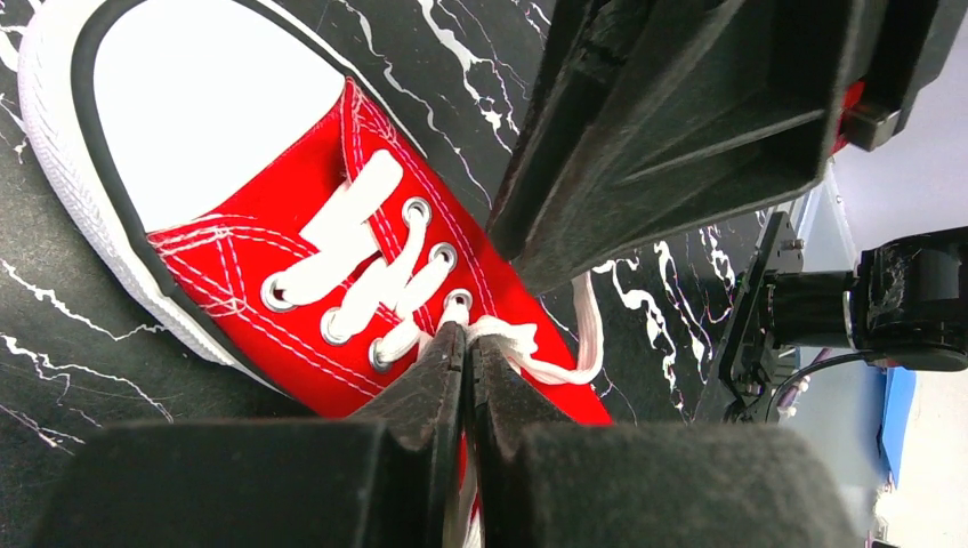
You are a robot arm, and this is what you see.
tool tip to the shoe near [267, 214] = 66 mm
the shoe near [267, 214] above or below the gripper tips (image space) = above
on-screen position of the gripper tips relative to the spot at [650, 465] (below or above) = above
